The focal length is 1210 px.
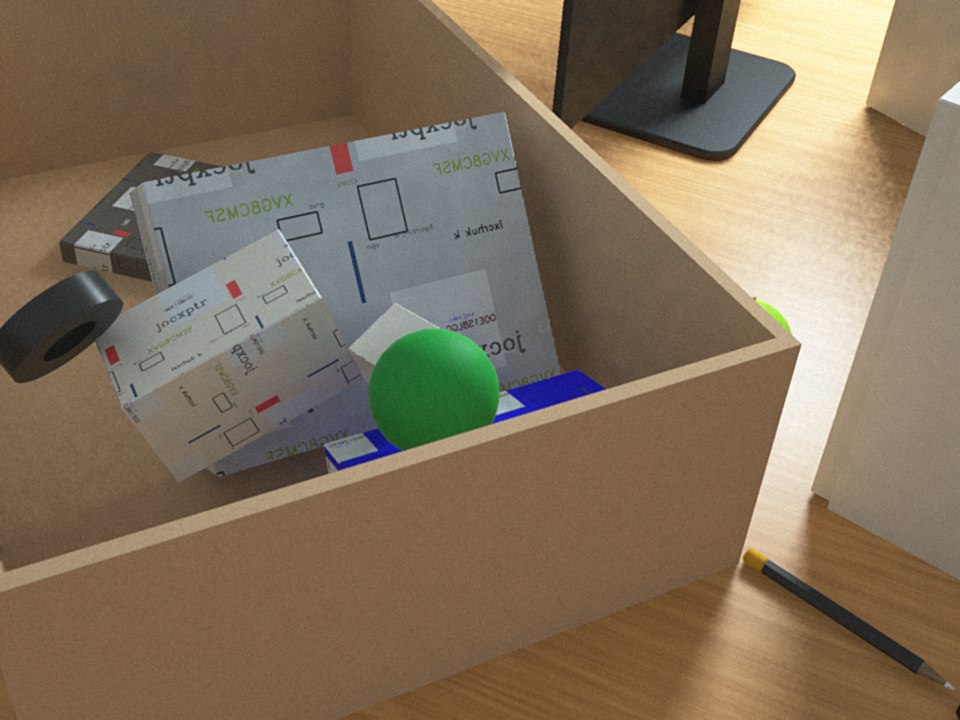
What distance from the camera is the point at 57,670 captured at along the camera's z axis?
50.9 cm

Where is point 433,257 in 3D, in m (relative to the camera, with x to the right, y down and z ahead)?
(-0.029, -0.064, 0.753)

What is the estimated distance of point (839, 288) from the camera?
948 millimetres

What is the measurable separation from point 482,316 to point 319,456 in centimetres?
13.7

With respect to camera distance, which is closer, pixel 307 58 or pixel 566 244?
pixel 566 244

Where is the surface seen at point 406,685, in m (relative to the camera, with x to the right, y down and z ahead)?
(-0.039, 0.172, 0.638)

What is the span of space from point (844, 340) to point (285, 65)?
52.6 centimetres

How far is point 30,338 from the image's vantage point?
0.588m

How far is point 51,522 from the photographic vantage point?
2.347 ft

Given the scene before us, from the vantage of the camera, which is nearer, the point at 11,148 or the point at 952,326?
the point at 952,326

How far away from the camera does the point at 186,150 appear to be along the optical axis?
1.050 m

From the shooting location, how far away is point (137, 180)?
974 millimetres

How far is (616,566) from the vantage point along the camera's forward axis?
2.171 feet

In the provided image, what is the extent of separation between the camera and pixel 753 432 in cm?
64.4

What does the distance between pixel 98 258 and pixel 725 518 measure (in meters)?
0.505

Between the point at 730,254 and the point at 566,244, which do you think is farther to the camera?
the point at 730,254

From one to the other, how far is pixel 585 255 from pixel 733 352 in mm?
193
